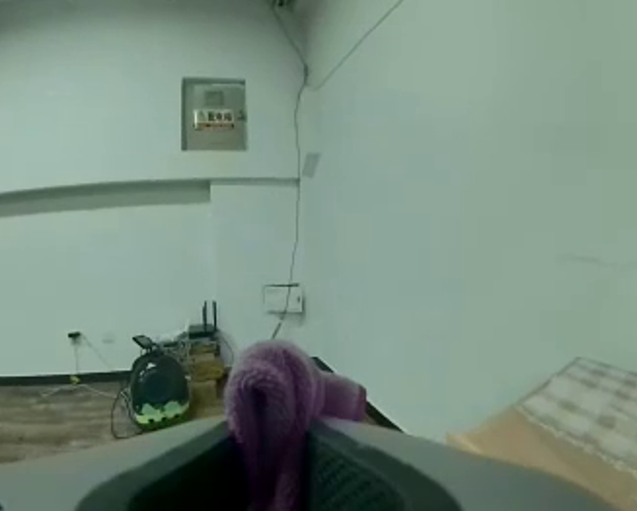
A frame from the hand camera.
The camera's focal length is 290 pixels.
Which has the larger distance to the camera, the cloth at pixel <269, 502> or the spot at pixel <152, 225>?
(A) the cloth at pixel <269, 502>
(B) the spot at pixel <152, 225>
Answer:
B
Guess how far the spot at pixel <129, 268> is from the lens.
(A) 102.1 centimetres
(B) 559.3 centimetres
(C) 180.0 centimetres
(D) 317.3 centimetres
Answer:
C
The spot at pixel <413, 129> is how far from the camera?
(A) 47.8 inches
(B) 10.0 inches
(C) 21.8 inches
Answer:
A
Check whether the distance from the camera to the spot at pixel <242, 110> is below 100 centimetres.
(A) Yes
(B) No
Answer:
B
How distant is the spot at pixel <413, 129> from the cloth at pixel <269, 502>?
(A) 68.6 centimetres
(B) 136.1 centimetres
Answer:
B
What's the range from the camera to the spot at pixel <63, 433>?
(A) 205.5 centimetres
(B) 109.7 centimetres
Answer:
B
